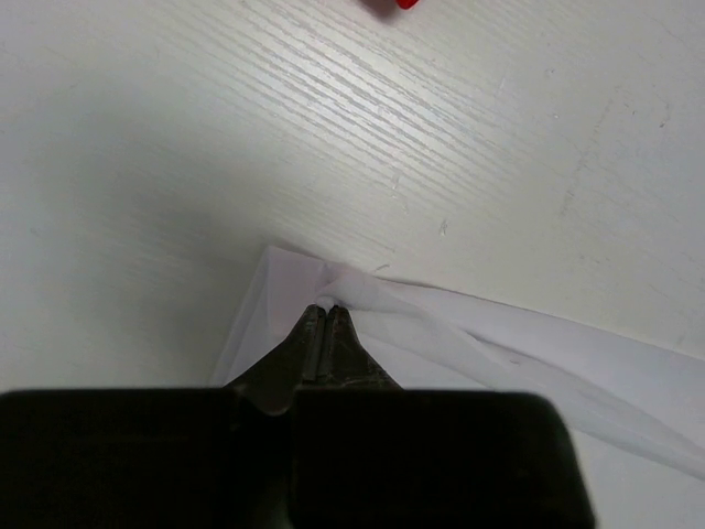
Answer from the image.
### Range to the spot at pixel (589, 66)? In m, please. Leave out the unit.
0.196

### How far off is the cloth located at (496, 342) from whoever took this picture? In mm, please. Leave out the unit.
227

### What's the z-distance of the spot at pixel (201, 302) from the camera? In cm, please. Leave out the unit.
19.7

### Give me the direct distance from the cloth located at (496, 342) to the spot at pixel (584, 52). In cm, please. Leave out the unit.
14.4

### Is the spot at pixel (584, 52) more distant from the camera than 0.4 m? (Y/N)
N.

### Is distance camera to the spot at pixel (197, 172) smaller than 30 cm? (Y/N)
Y.

